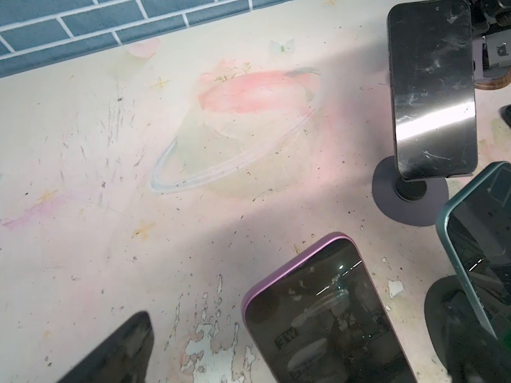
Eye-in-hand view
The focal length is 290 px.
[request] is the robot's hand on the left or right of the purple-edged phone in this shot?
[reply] left
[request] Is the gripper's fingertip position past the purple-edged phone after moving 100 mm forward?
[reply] yes
